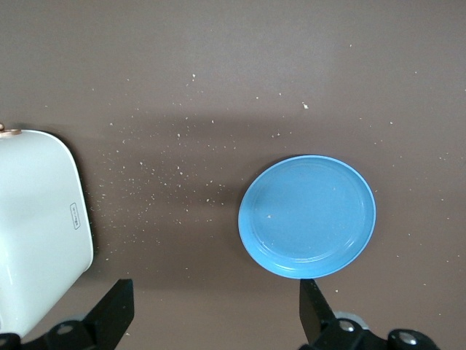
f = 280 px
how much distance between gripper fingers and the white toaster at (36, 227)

~10.3 in

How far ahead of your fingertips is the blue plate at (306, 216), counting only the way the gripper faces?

~10.2 in

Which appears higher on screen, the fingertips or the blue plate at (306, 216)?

the blue plate at (306, 216)

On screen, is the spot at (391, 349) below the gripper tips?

yes

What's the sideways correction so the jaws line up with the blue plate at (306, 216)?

right by 4.6 in

